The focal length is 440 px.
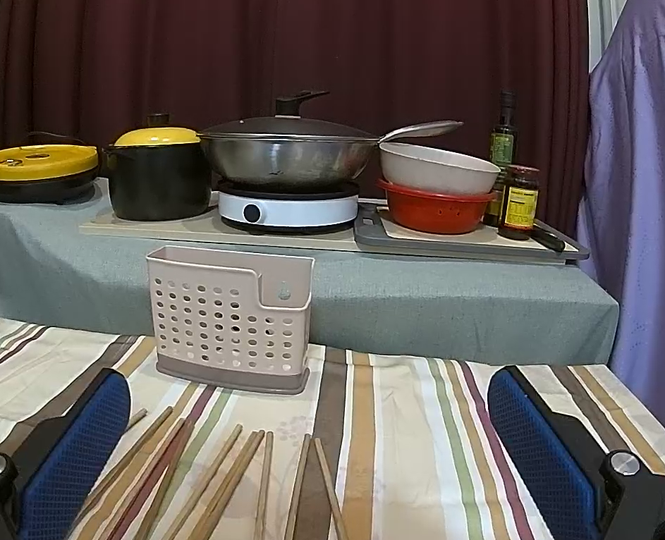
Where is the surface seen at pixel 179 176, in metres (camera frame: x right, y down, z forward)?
(-0.280, -0.171, 0.750)

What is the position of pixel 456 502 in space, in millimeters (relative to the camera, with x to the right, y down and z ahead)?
(107, 197, 321)

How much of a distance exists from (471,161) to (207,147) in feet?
1.662

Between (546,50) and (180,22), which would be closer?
(546,50)

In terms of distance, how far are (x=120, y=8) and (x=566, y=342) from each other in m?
1.323

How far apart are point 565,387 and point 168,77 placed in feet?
3.779

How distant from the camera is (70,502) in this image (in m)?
0.072

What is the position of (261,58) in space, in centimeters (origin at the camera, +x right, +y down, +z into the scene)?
(-18.0, -55.0, 102.9)

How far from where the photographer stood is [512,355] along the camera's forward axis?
616mm

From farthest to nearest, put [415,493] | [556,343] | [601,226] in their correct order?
[601,226] → [556,343] → [415,493]

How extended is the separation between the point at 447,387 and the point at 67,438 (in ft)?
1.570

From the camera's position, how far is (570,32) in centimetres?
78.0

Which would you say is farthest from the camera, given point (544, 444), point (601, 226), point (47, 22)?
point (47, 22)

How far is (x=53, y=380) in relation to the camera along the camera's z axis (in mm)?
433

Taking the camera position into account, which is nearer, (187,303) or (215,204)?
(187,303)

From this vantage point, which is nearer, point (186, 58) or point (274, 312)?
point (274, 312)

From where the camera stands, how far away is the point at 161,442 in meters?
0.368

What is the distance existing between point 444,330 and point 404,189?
9.38 inches

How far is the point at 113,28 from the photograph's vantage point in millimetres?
967

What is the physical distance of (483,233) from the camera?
0.754 metres

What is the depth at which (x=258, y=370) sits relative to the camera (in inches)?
18.54

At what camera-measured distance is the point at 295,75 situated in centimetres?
101.2

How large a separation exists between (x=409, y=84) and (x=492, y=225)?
44.6cm
